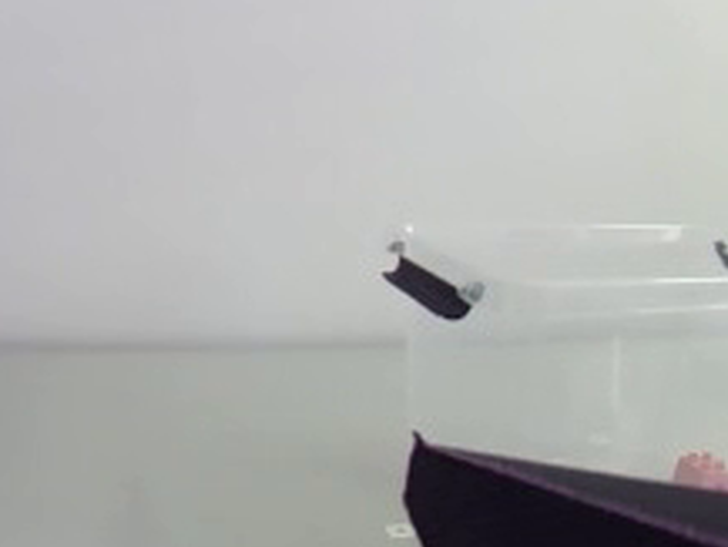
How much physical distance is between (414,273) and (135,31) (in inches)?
18.24

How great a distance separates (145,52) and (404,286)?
17.64 inches

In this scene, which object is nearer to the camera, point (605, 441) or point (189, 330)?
point (605, 441)

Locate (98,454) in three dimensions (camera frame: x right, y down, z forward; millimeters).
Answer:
(-192, 136, 526)

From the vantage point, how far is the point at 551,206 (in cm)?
87.1

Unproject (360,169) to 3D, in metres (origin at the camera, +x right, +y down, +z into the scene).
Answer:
(-0.002, -0.110, 0.807)

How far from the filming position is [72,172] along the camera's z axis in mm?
736

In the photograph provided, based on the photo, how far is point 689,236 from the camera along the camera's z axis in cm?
57.2

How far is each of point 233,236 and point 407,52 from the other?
0.895 feet

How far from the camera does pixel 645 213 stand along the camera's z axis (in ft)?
2.97

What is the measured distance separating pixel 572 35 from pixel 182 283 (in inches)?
20.74

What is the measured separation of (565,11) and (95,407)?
662mm

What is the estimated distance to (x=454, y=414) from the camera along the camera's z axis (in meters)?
0.41

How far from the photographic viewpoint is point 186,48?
2.424 ft

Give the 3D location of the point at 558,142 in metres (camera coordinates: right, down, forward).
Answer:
(0.230, -0.147, 0.858)

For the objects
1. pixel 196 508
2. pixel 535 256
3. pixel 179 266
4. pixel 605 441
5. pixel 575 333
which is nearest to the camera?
pixel 575 333

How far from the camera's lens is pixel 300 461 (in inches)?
21.58

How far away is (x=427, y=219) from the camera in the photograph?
2.746 ft

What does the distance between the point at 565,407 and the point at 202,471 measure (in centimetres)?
26.7

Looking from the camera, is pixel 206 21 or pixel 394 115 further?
pixel 394 115

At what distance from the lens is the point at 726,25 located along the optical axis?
88.9 cm

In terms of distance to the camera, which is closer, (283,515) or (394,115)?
(283,515)

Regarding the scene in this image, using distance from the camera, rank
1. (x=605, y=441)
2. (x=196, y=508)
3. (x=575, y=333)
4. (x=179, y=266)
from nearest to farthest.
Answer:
(x=575, y=333)
(x=605, y=441)
(x=196, y=508)
(x=179, y=266)
